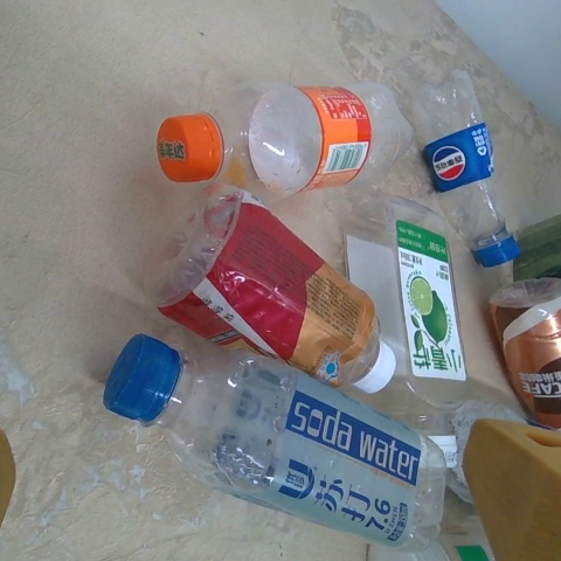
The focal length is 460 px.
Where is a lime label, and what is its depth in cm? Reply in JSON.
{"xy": [430, 320], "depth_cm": 26.8}
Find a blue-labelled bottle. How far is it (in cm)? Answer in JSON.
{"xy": [264, 433], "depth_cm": 17.3}
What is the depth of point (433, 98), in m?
0.37
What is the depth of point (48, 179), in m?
0.21
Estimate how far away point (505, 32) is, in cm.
51.2
